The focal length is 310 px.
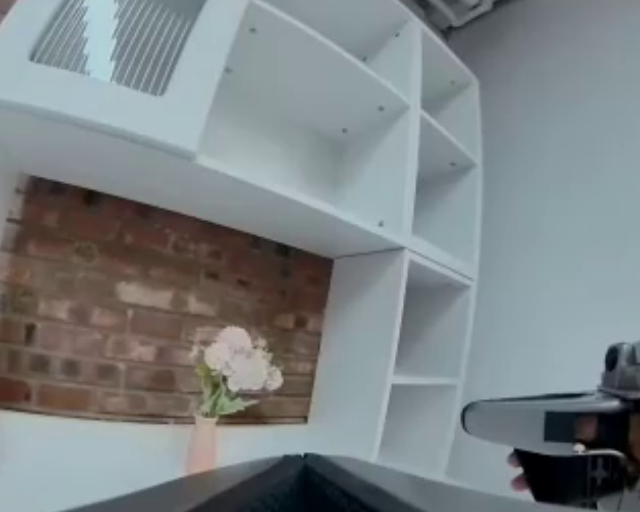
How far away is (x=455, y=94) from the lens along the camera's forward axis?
35.95 inches

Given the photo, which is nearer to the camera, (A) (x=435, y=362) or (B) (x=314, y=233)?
(B) (x=314, y=233)

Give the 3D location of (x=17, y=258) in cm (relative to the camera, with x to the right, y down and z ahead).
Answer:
(-57.3, -1.6, 43.8)

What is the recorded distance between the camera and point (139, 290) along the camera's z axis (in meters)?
0.572

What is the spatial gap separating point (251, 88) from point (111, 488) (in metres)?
0.831

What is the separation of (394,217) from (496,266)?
0.628 m

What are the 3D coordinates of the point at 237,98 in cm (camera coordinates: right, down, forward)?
(-18.1, -36.1, 66.0)

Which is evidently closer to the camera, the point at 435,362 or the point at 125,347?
the point at 125,347

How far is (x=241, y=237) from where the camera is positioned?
2.355 feet

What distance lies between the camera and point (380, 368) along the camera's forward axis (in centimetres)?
55.5

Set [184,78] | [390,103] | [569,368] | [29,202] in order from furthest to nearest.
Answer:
[569,368], [390,103], [29,202], [184,78]

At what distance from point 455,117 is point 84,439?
1231mm

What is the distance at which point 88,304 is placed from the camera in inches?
20.07

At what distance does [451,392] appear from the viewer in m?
0.685

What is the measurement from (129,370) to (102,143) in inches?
17.69

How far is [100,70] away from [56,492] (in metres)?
0.593

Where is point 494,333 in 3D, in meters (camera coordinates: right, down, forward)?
(0.592, 0.247, 0.951)

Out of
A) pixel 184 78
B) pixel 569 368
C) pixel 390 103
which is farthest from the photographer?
pixel 569 368

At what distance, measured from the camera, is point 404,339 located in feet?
2.778

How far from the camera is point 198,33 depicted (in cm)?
36.8

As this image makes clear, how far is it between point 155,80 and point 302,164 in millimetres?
446

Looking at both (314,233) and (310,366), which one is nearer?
(314,233)

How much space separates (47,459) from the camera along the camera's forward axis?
1.151ft
